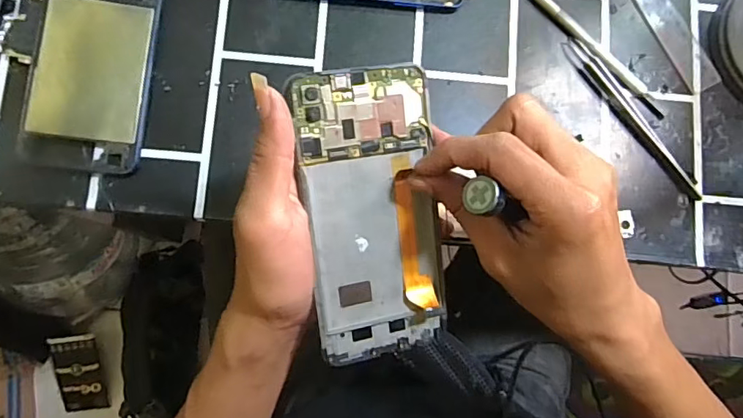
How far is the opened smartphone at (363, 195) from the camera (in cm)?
26.9
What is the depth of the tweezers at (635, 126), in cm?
38.2
